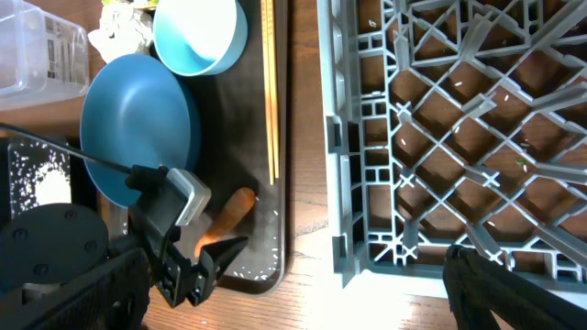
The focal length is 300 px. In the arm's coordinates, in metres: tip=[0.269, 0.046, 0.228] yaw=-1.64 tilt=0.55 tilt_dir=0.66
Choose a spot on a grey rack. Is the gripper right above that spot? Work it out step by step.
Grey rack: at (380, 248)
Where the gripper would land: (377, 192)
Offset right in the picture ≈ 0.004 m
Offset up in the picture ≈ -0.058 m
Picture right, in the arm's axes = (cos(yaw), sin(yaw)) = (cos(-1.64), sin(-1.64)) = (-0.069, -0.998)
Picture up, in the arm's axes = (-sin(yaw), cos(yaw)) = (0.998, -0.069)
Move = offset right × picture right + offset up × picture up = 0.004 × (-0.069, -0.998) + (-0.058) × (0.998, -0.069) = (-0.058, 0.000) m
Target = tip + move = (0.269, 0.046) + (-0.058, 0.000) = (0.211, 0.046) m
Distance to move = √((-0.058)² + 0.000²) = 0.058 m
Lined up (within 0.02 m)? 0.058 ≥ 0.02, so no
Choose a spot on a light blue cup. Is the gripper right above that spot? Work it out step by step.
Light blue cup: at (200, 28)
Where the gripper would land: (377, 192)
Offset right in the picture ≈ -0.224 m
Offset up in the picture ≈ 0.204 m
Picture right, in the arm's axes = (cos(yaw), sin(yaw)) = (cos(-1.64), sin(-1.64)) = (-0.069, -0.998)
Picture up, in the arm's axes = (-sin(yaw), cos(yaw)) = (0.998, -0.069)
Move = offset right × picture right + offset up × picture up = -0.224 × (-0.069, -0.998) + 0.204 × (0.998, -0.069) = (0.219, 0.209) m
Target = tip + move = (0.269, 0.046) + (0.219, 0.209) = (0.488, 0.255) m
Distance to move = √(0.219² + 0.209²) = 0.303 m
Lined up (within 0.02 m)? 0.303 ≥ 0.02, so no
